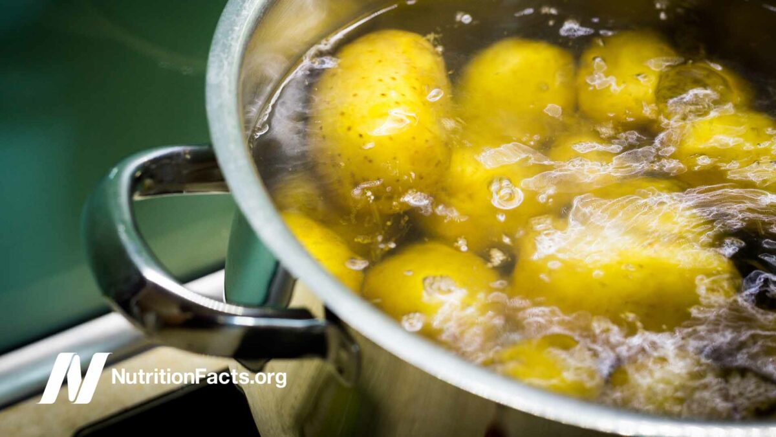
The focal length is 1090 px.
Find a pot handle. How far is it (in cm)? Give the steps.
Location: (171, 297)
Edges: (97, 190), (353, 379)
Size in the image = sqrt((353 - 97)**2 + (379 - 190)**2) = 318 px
Physical size ~ 9.5 cm
Depth = focal length * physical size / size in the image = 1090 * 9.5 / 318 = 32.6 cm
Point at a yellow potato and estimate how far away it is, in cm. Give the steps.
Location: (621, 274)
Edges: (517, 263), (736, 285)
Size in the image = sqrt((736 - 517)**2 + (285 - 263)**2) = 220 px
Physical size ~ 7.9 cm
Depth = focal length * physical size / size in the image = 1090 * 7.9 / 220 = 39.1 cm
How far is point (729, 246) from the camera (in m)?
0.408
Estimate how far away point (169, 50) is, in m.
0.529
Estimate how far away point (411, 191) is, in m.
0.418
